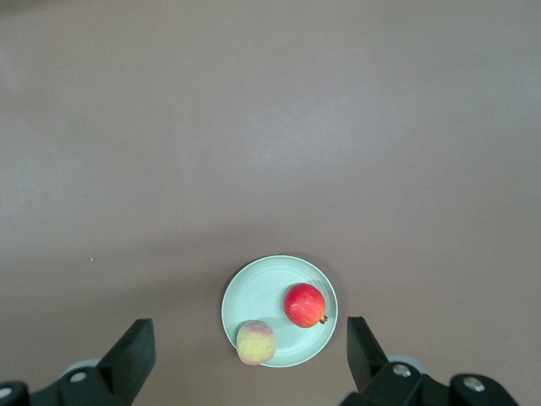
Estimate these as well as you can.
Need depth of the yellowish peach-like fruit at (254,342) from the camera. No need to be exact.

23 in.

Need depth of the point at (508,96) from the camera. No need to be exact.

25 in.

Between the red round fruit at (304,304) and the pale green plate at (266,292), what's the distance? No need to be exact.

4 in.

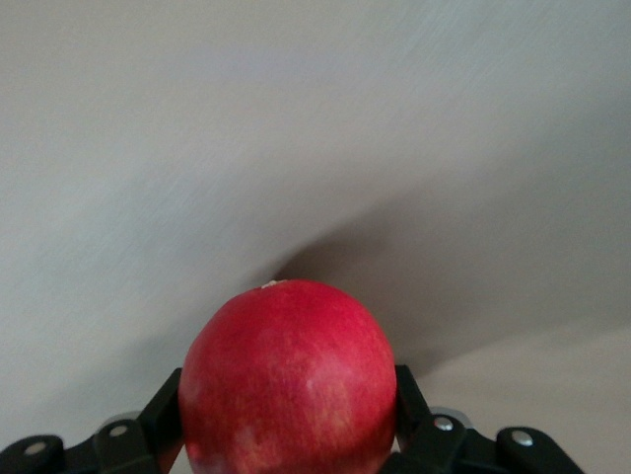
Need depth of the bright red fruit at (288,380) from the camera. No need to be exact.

4 in.

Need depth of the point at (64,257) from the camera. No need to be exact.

7 in.

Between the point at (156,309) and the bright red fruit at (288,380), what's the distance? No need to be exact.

4 in.

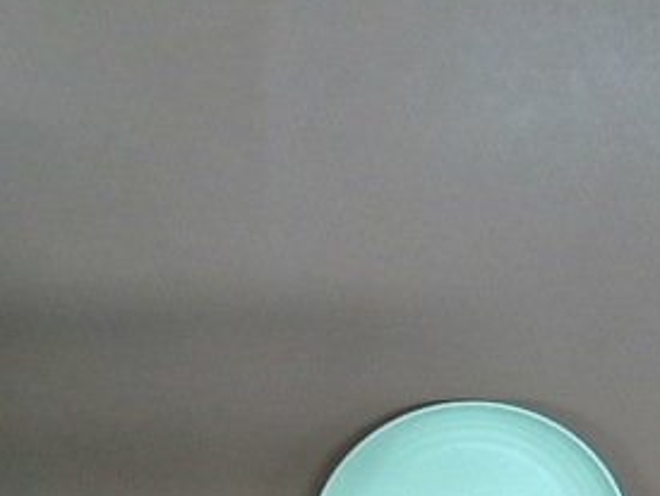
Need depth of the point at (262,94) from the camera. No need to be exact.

25 in.

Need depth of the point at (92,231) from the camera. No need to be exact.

26 in.

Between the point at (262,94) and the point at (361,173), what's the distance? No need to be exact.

3 in.

